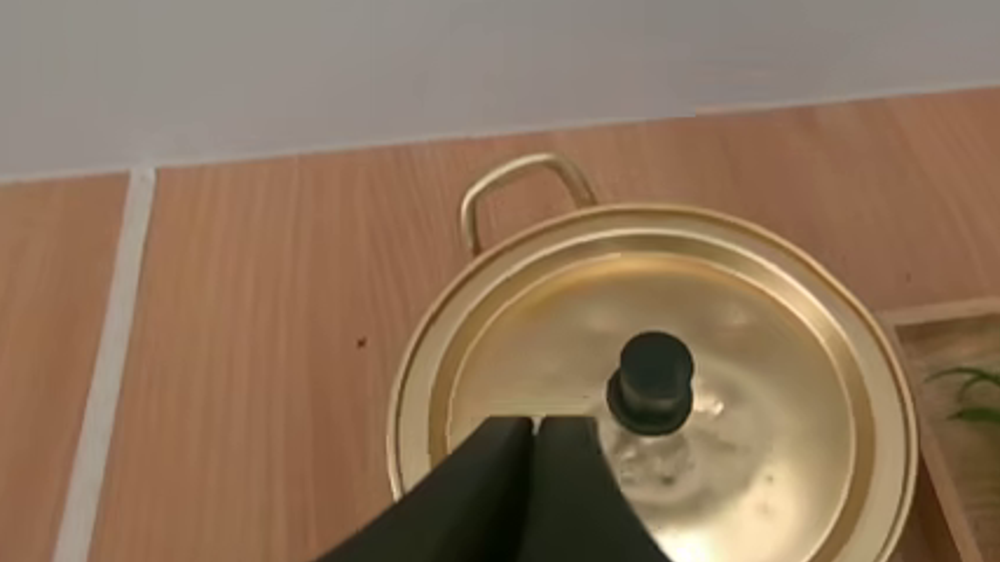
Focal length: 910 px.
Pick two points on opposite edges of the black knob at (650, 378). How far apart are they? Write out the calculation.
Physical span ≈ 3.5 cm
Edges: (647, 436), (653, 331)
Span in the image = √((653 - 647)² + (436 - 331)²) = 105 px
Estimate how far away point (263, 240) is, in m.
0.424
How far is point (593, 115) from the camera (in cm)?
47.4
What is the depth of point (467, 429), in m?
0.290
